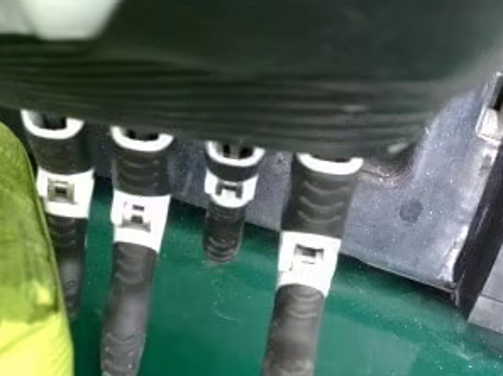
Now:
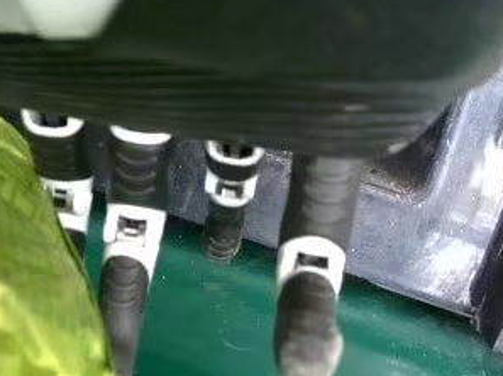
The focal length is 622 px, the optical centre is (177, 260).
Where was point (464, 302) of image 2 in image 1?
[445, 278]
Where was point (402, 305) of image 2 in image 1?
[387, 281]
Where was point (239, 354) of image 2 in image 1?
[229, 322]
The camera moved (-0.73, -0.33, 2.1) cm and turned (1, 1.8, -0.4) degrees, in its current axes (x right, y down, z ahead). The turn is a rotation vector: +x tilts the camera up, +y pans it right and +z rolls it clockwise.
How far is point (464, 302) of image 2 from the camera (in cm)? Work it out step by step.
In image 1: (445, 278)
Lens distortion: too large to triangulate
Estimated depth: about 21.6 cm
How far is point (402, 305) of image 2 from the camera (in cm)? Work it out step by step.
In image 1: (387, 281)
Lens distortion: too large to triangulate
Estimated depth: about 22.6 cm
